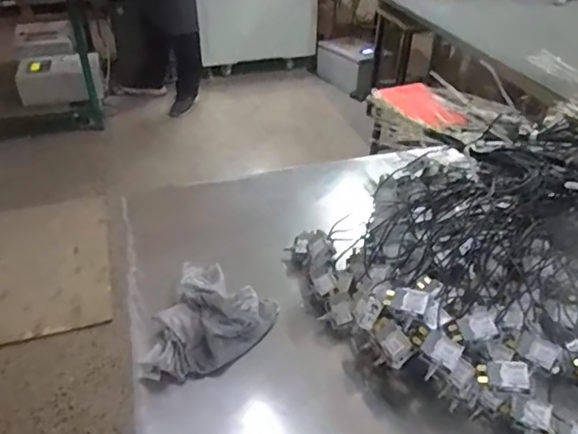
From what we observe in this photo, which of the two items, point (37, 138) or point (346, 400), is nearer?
point (346, 400)

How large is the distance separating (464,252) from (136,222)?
25.26 inches

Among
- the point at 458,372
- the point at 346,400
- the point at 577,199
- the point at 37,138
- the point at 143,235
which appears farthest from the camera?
the point at 37,138

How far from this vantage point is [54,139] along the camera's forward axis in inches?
104.67

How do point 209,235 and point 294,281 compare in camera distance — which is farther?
point 209,235

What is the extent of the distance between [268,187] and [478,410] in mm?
620

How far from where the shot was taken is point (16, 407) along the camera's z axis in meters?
1.409

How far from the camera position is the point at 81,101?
8.853ft

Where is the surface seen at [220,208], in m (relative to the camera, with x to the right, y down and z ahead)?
(-0.146, -0.018, 1.078)

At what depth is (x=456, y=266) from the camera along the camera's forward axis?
80.7 centimetres

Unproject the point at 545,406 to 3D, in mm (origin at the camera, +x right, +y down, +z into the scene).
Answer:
(304, 224, 604)

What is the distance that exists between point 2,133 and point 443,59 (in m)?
2.289

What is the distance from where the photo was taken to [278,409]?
24.57 inches

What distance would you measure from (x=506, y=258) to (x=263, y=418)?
1.478 feet

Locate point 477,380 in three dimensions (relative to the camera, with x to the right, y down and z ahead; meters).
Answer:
(0.221, 0.192, 0.599)

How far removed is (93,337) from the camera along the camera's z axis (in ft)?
5.268

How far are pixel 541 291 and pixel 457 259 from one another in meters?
0.131

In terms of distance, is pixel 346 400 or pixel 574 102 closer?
pixel 346 400

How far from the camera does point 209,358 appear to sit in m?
0.685

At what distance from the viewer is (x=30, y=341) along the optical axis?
1604mm

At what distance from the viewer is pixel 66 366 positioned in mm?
1530

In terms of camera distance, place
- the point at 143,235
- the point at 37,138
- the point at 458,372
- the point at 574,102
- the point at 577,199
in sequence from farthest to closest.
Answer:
the point at 37,138
the point at 574,102
the point at 143,235
the point at 577,199
the point at 458,372

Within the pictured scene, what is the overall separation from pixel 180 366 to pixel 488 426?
0.400 meters
